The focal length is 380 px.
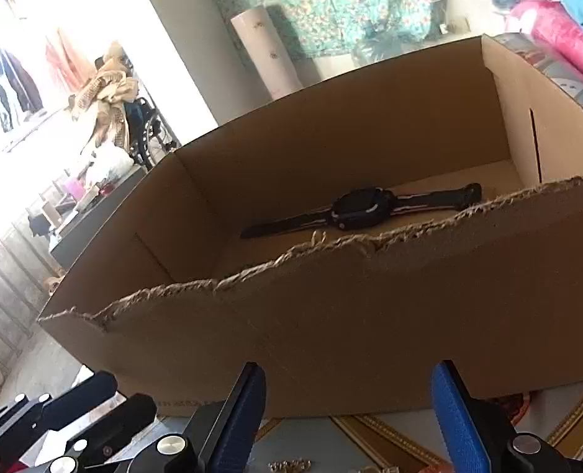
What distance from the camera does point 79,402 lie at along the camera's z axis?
0.607 ft

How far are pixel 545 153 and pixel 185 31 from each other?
197.2 centimetres

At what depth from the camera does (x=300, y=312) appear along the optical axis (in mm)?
129

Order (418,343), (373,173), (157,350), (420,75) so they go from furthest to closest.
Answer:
(373,173) > (420,75) > (157,350) > (418,343)

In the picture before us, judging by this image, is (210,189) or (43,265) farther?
(43,265)

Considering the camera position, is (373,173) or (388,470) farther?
(373,173)

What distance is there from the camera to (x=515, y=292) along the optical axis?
10.3cm

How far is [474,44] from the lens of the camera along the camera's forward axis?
0.766ft

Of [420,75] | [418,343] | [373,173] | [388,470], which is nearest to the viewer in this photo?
[418,343]

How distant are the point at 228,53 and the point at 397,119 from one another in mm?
2018

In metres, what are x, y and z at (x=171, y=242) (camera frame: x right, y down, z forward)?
(-0.108, 0.003, 0.332)

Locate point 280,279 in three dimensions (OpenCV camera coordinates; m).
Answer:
(-0.003, 0.013, 0.119)

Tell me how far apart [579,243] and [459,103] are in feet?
0.691

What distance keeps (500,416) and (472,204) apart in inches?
8.11

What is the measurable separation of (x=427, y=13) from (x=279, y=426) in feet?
6.858

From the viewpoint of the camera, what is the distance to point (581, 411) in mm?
119

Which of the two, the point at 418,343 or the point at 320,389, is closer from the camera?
the point at 418,343

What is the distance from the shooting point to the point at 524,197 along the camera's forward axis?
0.275 ft

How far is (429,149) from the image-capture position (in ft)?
0.962

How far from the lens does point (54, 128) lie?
2.328m

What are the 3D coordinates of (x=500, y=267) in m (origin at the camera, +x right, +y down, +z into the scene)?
(0.060, 0.008, 0.099)

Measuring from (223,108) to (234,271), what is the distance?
1.739 metres

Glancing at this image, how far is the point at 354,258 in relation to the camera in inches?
4.25
